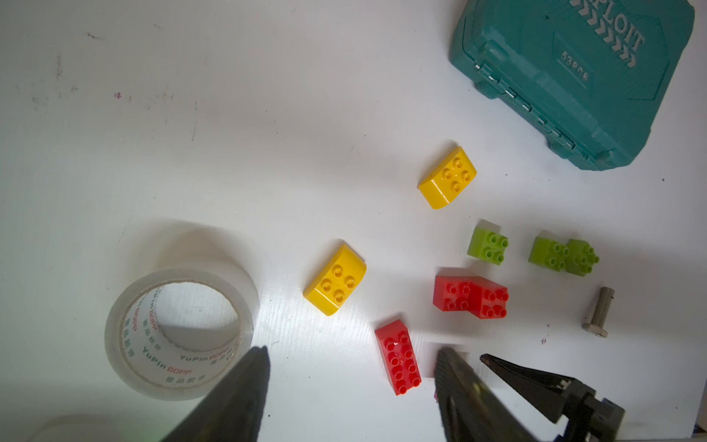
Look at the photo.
### how far to the teal case located at (578, 62) from the fingertips
A rough figure will do. Spell it out.
thirty-three centimetres

### Give the end-effector-frame move to the tape roll located at (170, 372), all three parts. A rough figure will do. Spell it out.
left fourteen centimetres, down ten centimetres, forward six centimetres

### What's the horizontal offset of the grey bolt located at (595, 326) from the tool tip in this view? A rough figure will do. Spell it out.
right thirty-three centimetres

### If I'm looking through this camera, how far away is the grey bolt located at (595, 326)? A rough figure will do. Spell it out.
thirty-four centimetres

